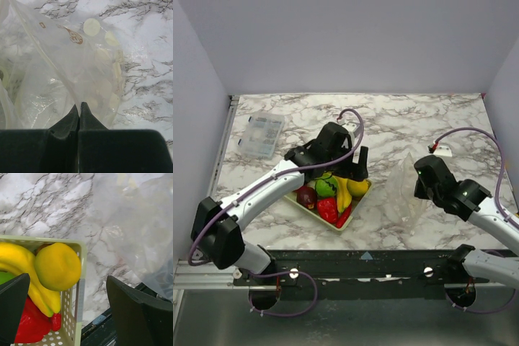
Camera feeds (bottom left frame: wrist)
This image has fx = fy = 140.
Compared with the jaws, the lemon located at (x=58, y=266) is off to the left.
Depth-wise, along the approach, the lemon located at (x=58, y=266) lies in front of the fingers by 3.3 centimetres.
